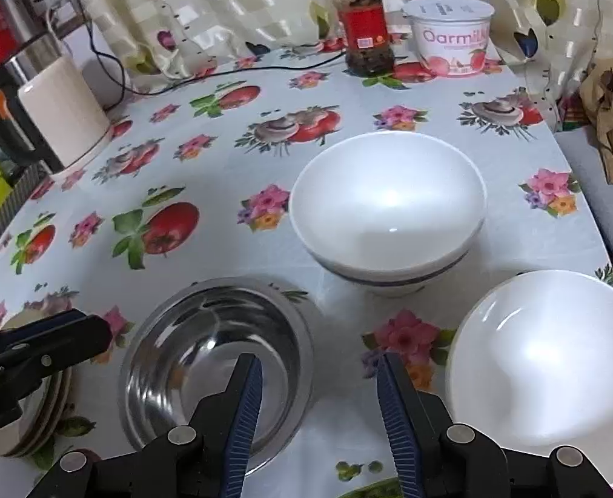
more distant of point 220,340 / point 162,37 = point 162,37
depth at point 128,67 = 57.5 centimetres
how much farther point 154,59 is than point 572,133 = 10.2 centimetres
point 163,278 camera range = 30.5 centimetres
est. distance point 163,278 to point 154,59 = 49.7 centimetres
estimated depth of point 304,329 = 19.8 centimetres
